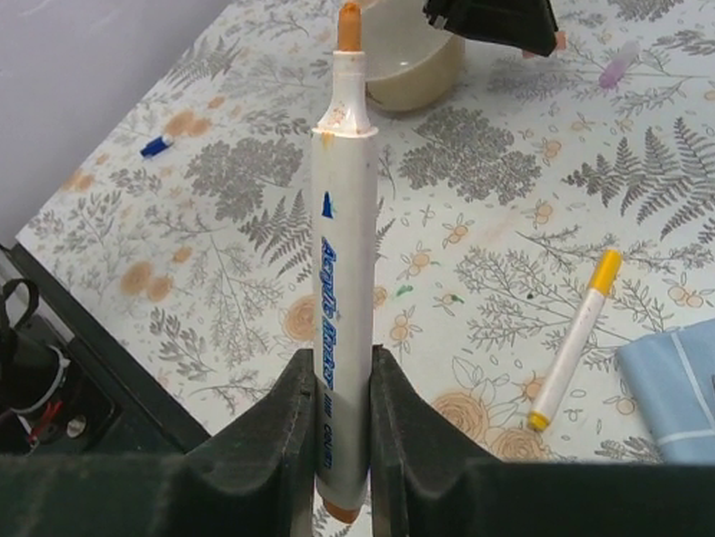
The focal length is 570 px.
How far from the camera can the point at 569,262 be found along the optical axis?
37.4cm

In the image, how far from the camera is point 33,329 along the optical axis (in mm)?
570

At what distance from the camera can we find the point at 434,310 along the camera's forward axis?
1.298 ft

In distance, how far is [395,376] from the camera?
0.120 metres

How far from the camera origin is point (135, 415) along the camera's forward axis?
46.3cm

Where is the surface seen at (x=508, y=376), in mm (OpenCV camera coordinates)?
(94, 68, 349)

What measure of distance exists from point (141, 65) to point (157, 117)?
0.118 metres

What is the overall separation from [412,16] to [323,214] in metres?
0.470

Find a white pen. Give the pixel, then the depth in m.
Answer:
(343, 227), 0.105 m

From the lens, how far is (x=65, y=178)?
29.94 inches

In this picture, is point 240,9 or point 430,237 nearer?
point 430,237

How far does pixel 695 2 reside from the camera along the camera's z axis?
0.449 metres

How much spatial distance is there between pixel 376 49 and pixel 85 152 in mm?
461

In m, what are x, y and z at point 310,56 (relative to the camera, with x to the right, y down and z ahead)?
(-0.052, -0.236, 0.637)

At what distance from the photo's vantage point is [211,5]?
32.23 inches

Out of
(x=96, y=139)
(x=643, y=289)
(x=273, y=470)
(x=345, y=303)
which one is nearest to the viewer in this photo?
(x=273, y=470)

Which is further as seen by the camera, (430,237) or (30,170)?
(30,170)

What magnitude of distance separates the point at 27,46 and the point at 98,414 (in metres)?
0.475
